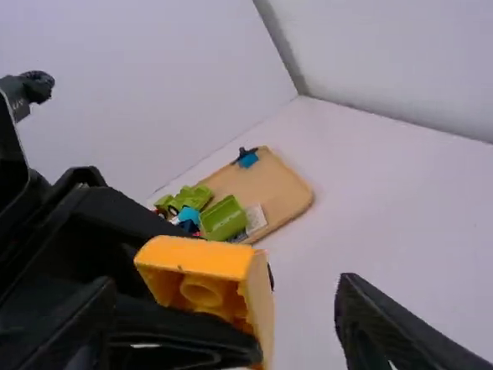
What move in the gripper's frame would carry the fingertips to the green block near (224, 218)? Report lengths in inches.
Measured from the fingertips in the gripper's own frame, the green block near (224, 218) lies 0.2 in to the left, 8.3 in down and 13.9 in forward.
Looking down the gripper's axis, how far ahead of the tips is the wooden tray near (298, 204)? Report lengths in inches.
13.6 in from the fingertips.
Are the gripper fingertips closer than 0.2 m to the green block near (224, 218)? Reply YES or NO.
NO
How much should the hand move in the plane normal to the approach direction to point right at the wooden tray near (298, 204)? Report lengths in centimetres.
The alignment correction needed for the wooden tray near (298, 204) in the gripper's own frame is 10.5 cm to the right and 18.0 cm down.
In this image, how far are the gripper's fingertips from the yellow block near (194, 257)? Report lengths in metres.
That's about 0.016 m.
